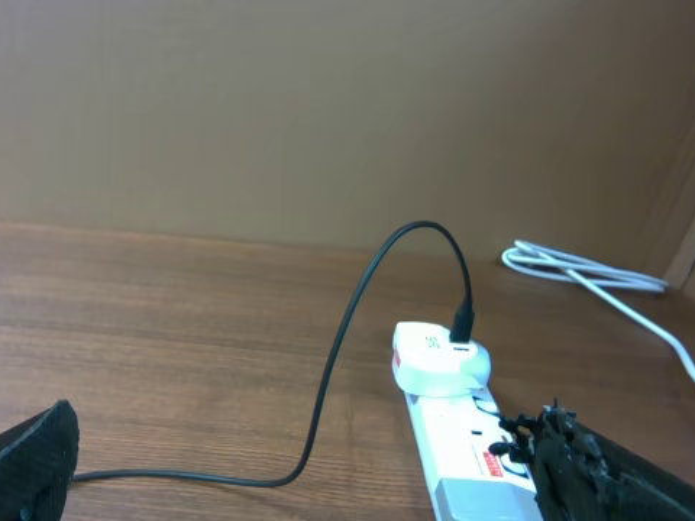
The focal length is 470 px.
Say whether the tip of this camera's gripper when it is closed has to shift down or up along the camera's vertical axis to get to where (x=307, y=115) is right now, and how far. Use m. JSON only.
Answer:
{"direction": "up", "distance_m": 0.209}

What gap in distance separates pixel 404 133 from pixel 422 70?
0.244 feet

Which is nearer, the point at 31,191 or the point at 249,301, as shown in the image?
the point at 249,301

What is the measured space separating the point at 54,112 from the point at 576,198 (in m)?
0.664

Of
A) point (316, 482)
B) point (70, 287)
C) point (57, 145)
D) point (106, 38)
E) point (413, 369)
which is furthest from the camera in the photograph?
point (57, 145)

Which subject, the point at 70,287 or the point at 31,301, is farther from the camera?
the point at 70,287

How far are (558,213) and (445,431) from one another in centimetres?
42.4

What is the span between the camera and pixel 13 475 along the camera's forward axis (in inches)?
2.73

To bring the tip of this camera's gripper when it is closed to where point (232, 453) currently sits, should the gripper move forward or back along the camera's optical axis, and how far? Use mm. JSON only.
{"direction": "forward", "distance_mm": 213}

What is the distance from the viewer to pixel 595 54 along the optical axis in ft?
1.849

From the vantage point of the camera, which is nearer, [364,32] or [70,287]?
[70,287]

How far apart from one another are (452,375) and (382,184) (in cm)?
31.9

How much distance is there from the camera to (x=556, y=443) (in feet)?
0.296

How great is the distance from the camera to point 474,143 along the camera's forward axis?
596 millimetres

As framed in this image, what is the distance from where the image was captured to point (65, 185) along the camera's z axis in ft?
1.857

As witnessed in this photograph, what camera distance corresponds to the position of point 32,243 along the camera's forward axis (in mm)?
527

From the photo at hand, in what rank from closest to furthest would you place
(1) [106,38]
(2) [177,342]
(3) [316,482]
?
1. (3) [316,482]
2. (2) [177,342]
3. (1) [106,38]

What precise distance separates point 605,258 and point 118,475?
653mm

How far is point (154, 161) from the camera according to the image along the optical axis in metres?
0.564

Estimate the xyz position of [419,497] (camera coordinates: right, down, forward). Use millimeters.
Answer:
(45, 151, 303)

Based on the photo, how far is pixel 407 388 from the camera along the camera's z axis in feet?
1.165

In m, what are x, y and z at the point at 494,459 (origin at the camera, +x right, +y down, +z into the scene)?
(0.093, 0.127, 0.308)

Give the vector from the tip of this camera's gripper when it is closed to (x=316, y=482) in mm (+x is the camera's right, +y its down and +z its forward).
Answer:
(-11, 108, 205)

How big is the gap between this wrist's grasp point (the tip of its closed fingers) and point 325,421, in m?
0.266

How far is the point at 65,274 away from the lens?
475mm

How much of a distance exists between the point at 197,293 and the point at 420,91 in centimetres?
34.6

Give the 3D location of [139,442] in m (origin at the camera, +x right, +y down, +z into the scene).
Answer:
(-0.139, 0.122, 0.303)
